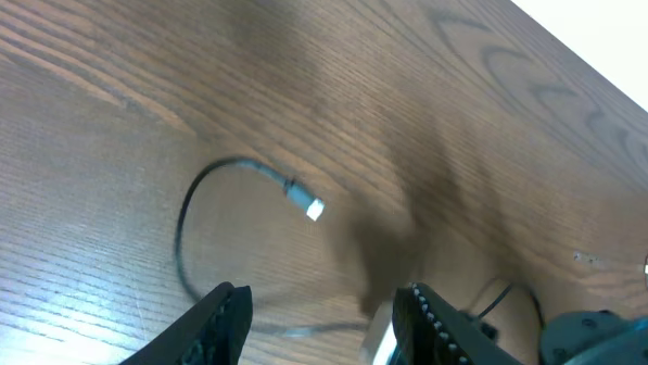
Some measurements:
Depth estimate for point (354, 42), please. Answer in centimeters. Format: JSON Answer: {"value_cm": 37.8}
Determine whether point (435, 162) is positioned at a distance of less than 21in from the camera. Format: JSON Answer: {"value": true}
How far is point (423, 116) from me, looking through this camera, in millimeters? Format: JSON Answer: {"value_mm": 413}
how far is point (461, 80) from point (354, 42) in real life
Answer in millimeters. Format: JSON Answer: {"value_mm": 157}
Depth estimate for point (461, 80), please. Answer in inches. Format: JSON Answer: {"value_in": 17.4}
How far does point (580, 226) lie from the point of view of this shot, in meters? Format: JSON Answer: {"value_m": 0.530}
